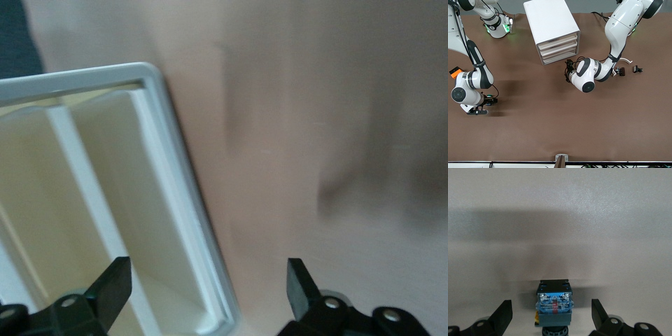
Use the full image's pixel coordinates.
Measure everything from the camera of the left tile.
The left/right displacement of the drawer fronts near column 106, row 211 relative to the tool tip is 9 centimetres to the left.
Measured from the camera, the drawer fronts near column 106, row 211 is 22 centimetres away.
